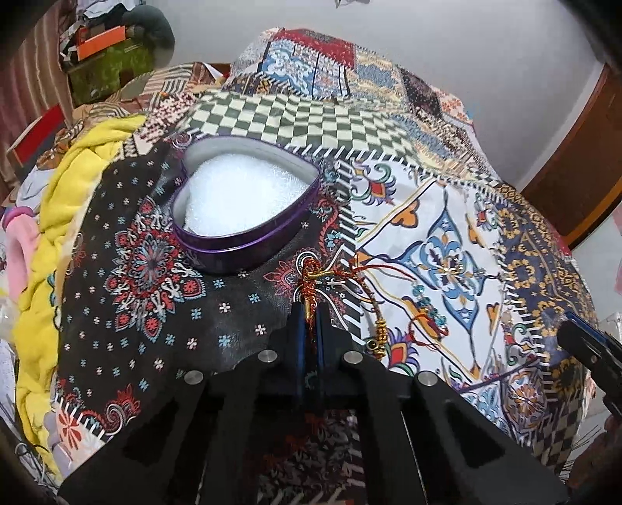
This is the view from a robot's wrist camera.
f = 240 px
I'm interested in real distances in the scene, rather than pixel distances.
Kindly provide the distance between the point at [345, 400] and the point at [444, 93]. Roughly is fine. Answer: ~36 inches
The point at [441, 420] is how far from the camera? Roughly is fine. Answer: ~2 inches
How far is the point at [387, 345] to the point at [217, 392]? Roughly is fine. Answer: ~4 inches
